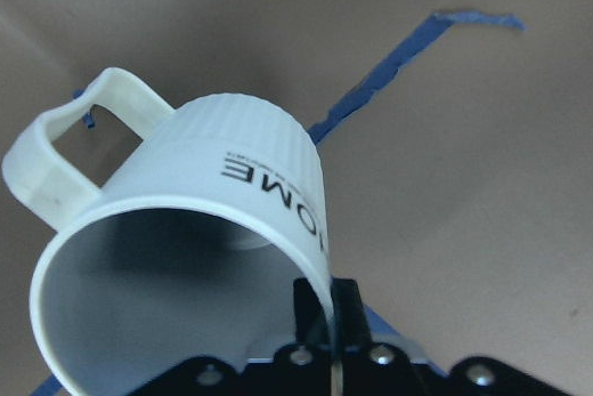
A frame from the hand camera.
### For the next grasp on the cup, shift left or shift right?
1) left 2) right
1)

### I want to know how far the cup is from the camera.
1) 8 inches 2) 6 inches
1)

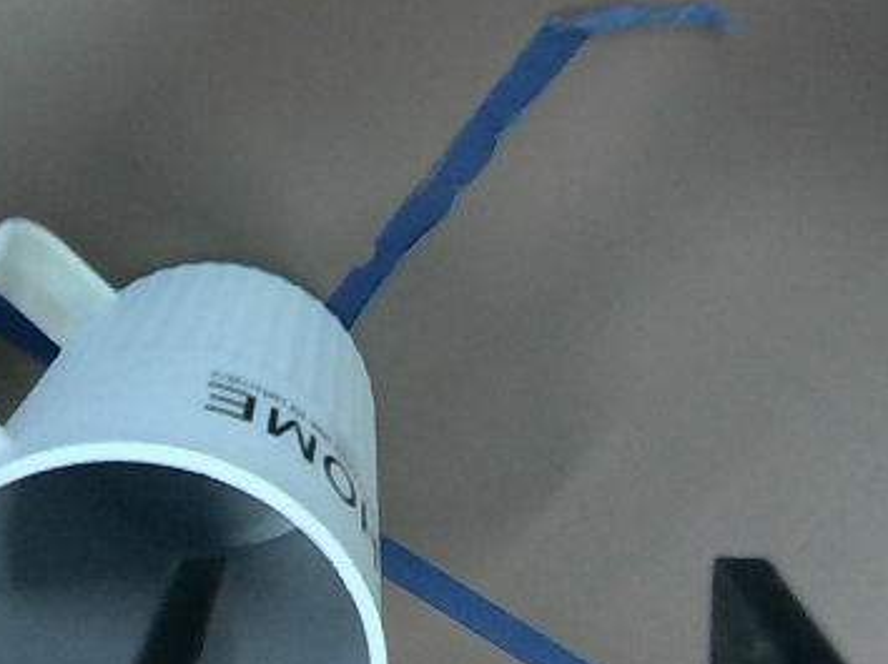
### For the next grasp on the cup, shift left or shift right?
1) left 2) right
1)

### I want to know how far the cup is from the camera.
1) 9 inches 2) 15 inches 3) 5 inches 4) 25 inches
1)

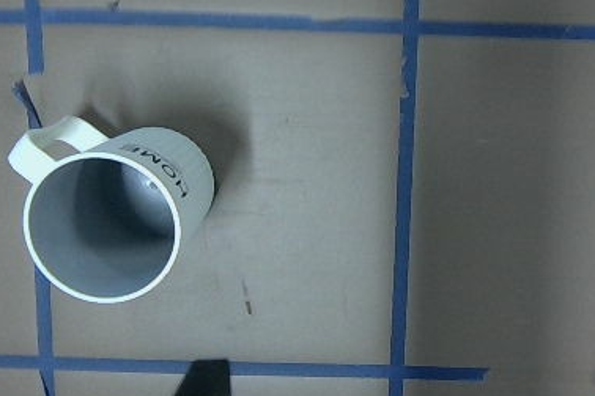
### For the next grasp on the cup, shift left or shift right?
1) right 2) left
2)

### I want to know how far the cup is from the camera.
1) 24 inches 2) 52 inches 3) 17 inches 4) 36 inches
3)

